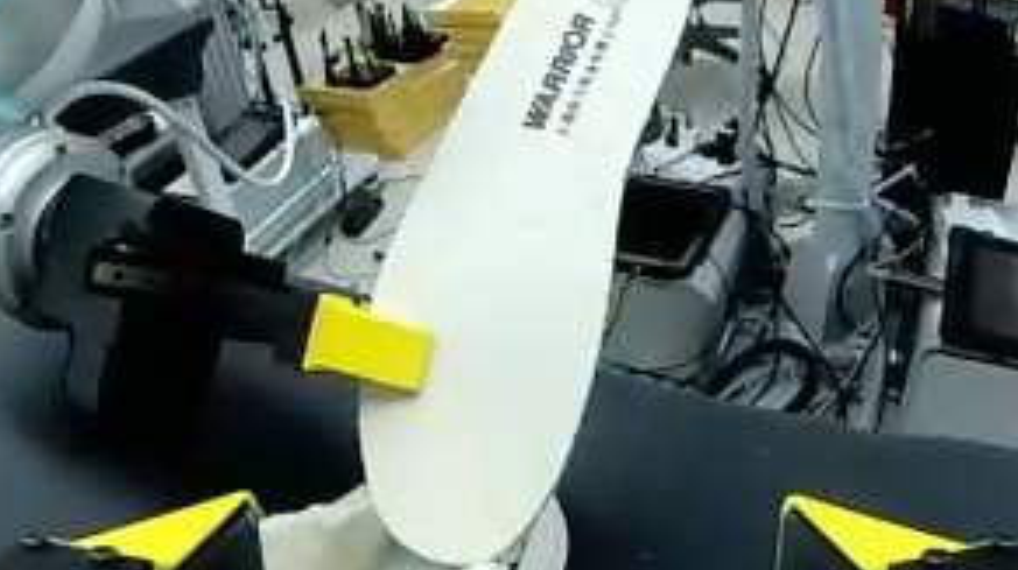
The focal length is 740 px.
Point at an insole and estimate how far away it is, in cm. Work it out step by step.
Location: (498, 264)
Edges: (408, 217), (612, 269)
Size in the image = √((612 - 408)² + (269 - 217)²) = 211 px
Real size ≈ 7.5 cm
Depth = focal length · real size / size in the image = 740 · 7.5 / 211 = 26.3 cm
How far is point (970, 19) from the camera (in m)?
1.13
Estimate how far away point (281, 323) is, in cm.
24.6
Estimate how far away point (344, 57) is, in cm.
242.2
